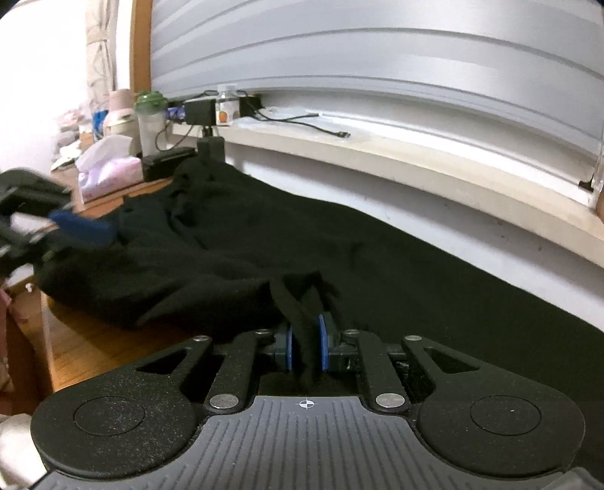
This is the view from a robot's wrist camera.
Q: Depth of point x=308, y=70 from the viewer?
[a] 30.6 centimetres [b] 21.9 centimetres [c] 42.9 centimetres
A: c
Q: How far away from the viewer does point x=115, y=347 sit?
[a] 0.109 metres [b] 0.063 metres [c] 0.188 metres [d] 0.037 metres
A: c
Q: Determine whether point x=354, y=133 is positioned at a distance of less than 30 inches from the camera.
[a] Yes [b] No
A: a
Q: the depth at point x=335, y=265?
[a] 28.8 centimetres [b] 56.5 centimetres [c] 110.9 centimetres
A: a
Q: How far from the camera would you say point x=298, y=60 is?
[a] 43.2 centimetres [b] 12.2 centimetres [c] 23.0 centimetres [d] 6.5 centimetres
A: a
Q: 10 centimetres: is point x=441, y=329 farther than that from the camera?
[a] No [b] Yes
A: b
